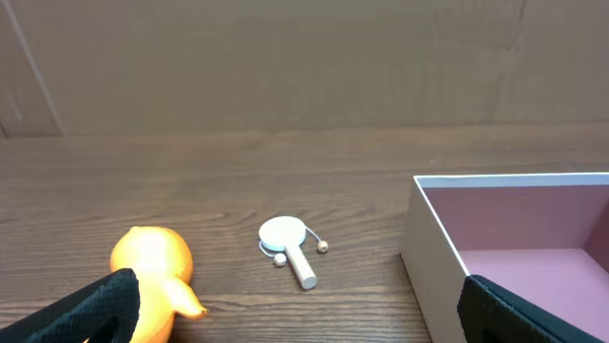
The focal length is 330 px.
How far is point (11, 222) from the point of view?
0.389 m

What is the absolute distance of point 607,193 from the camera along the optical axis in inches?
11.73

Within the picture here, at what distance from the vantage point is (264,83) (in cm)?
57.2

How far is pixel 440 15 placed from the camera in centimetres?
52.6

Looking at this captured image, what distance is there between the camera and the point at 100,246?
1.156 ft

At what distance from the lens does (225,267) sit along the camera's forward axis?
0.324 m

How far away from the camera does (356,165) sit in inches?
19.49

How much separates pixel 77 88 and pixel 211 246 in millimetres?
428

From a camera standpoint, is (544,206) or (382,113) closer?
(544,206)

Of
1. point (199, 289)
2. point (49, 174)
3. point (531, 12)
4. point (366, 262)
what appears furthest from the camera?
point (531, 12)

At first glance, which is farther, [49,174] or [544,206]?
[49,174]

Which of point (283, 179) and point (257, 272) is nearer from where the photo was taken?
point (257, 272)

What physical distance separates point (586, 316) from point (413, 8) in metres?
0.456

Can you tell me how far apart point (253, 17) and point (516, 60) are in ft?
1.488

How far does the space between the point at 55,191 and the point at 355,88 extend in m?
0.486

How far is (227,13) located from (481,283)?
0.534 meters

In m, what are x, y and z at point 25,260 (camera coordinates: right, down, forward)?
(-0.288, 0.092, 0.336)

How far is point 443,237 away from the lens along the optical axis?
23.6 centimetres

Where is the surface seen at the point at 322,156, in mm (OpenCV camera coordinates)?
(28, -23, 523)

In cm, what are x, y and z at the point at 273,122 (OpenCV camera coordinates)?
(-5.7, -9.1, 60.9)

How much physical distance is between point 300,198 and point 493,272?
22.4 cm

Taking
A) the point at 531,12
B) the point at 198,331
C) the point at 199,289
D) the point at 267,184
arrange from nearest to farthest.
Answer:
the point at 198,331 < the point at 199,289 < the point at 267,184 < the point at 531,12

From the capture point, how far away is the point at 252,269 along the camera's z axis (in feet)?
1.056
